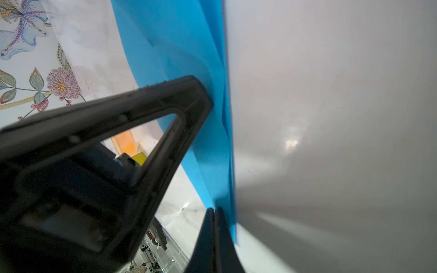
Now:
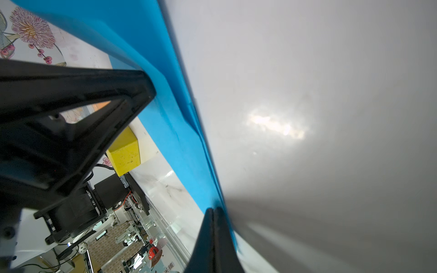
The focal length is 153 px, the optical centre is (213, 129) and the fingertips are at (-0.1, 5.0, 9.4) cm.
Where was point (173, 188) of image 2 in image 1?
[188, 210]
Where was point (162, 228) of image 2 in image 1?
[181, 264]
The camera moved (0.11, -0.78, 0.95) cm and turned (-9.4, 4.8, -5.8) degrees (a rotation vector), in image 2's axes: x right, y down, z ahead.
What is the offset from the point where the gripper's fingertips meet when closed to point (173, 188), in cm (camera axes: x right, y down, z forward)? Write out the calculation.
In image 1: (188, 210)
Lens distortion: small, but non-square pixels can throw off triangulation
Depth by eye ≈ 15.1 cm
Right of the camera ≈ -4.0 cm
Down from the camera ≈ 5.5 cm
Offset = (right, down, depth) - fingertips = (-4.0, 5.5, 15.1) - (-0.1, 5.0, 9.4) = (-3.9, 0.5, 5.7) cm
Between the fingers? no
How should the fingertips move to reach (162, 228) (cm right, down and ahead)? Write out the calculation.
In image 1: (181, 264)
Lens distortion: small
Corrected for the turn = (181, 264) rotated by (9.4, -4.8, 5.8) degrees = (161, 223)
Shift in y = 223 - 228 = -5 px, too small to triangulate
Depth by eye ≈ 29.5 cm
Right of the camera ≈ -9.9 cm
Down from the camera ≈ 18.1 cm
Offset = (right, down, depth) - fingertips = (-9.9, 18.1, 29.5) - (-0.1, 5.0, 9.4) = (-9.8, 13.1, 20.1) cm
Between the fingers? no
